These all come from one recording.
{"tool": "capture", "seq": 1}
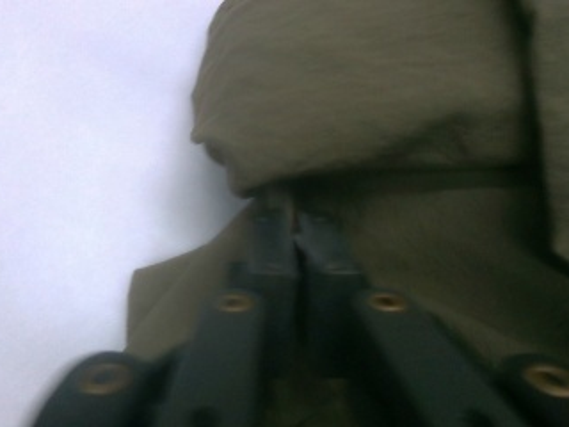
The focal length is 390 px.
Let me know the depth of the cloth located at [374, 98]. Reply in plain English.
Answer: From the lens, the cloth located at [374, 98] is about 9.4cm away.
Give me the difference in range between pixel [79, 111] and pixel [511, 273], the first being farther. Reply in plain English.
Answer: Pixel [79, 111] is farther from the camera than pixel [511, 273] by 3.1cm.
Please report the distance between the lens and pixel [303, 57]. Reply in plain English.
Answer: The distance from the camera to pixel [303, 57] is 9.6cm.
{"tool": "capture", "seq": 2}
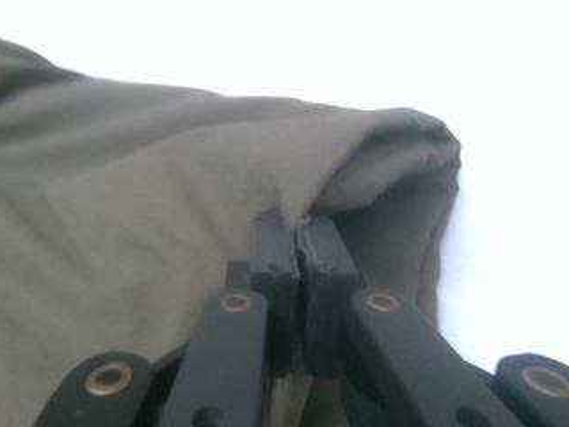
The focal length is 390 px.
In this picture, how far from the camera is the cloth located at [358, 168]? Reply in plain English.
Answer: From where the picture was taken, the cloth located at [358, 168] is about 11.3cm away.
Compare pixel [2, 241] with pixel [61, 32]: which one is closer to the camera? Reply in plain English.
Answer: Out of pixel [2, 241] and pixel [61, 32], closest to the camera is pixel [2, 241].
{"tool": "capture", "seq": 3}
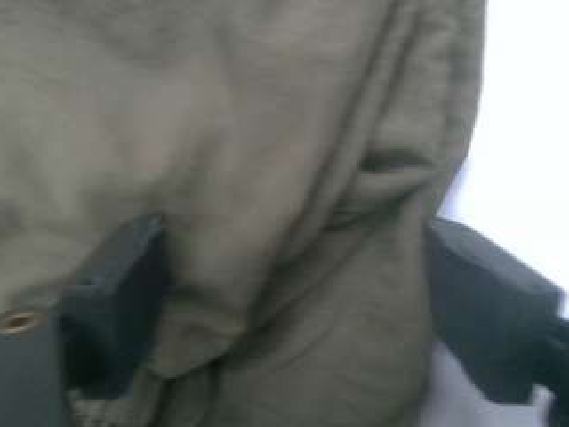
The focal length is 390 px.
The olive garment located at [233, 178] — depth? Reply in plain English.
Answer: As far as I can tell, the olive garment located at [233, 178] is 11.2cm from the camera.
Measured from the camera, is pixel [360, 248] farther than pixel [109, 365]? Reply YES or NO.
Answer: YES
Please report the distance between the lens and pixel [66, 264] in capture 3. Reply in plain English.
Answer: The camera is separated from pixel [66, 264] in capture 3 by 11.4cm.
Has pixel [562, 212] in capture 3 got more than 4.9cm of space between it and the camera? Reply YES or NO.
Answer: YES
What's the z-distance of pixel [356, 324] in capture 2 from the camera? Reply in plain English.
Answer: The scene depth at pixel [356, 324] in capture 2 is 6.8cm.
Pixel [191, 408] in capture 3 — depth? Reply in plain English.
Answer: The image puts pixel [191, 408] in capture 3 at a depth of 10.7cm.
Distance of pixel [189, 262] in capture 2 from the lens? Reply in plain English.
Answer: Pixel [189, 262] in capture 2 sits 12.8cm from the camera.
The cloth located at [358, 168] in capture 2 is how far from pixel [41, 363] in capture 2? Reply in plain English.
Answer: In the real scene, pixel [41, 363] in capture 2 and the cloth located at [358, 168] in capture 2 are separated by 14.1cm, point to point.
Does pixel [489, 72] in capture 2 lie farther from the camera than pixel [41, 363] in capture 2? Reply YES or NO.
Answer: YES
